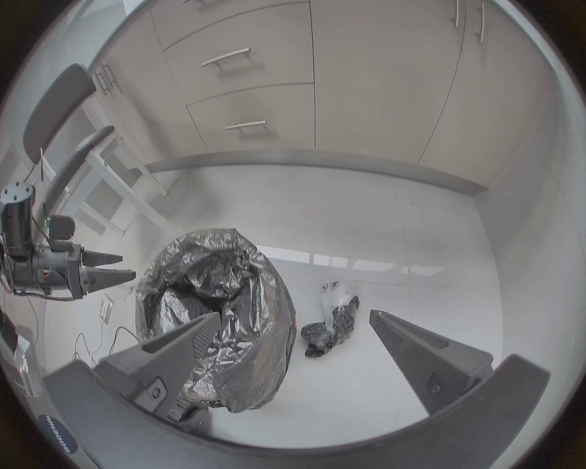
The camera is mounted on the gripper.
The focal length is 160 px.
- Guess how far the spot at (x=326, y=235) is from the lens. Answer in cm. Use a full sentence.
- In camera coordinates, the spot at (x=326, y=235) has a depth of 48.3cm.
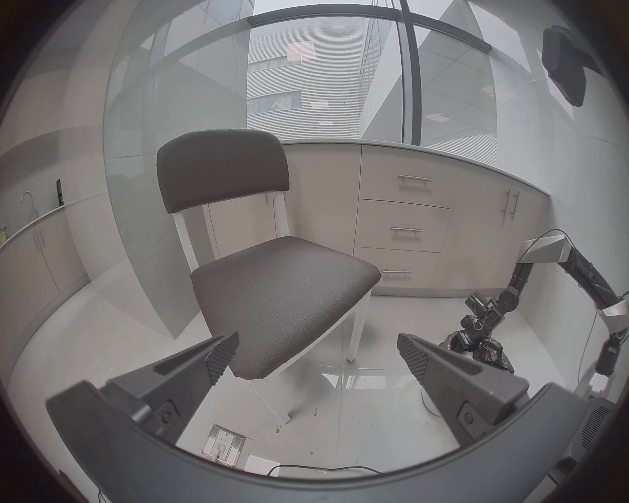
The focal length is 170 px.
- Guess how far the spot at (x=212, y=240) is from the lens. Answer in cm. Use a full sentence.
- In camera coordinates, the spot at (x=212, y=240) has a depth of 87.4cm.
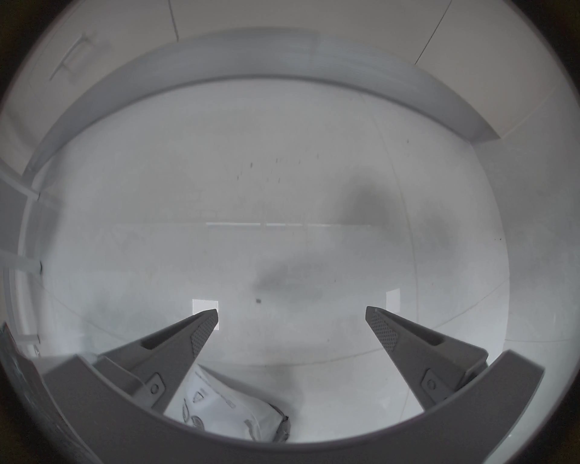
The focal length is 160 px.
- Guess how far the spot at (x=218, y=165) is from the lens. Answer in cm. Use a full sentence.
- In camera coordinates, the spot at (x=218, y=165) has a depth of 17.2cm.
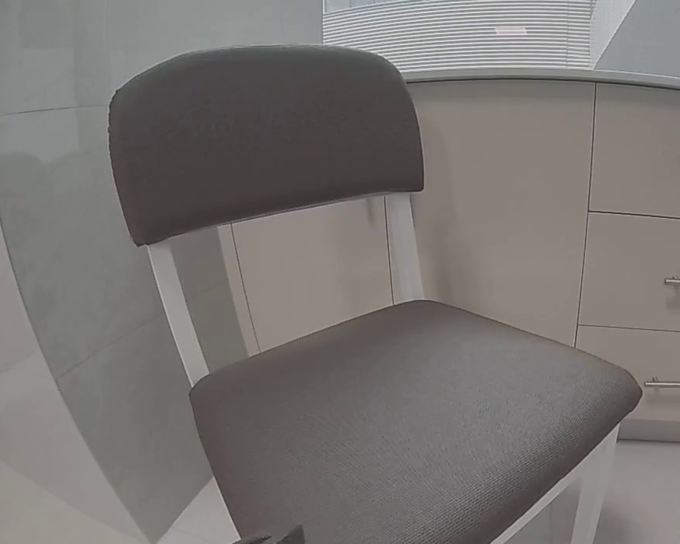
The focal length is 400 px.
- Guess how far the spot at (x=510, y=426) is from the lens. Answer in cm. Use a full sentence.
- In camera coordinates, the spot at (x=510, y=426) has a depth of 28.6cm.
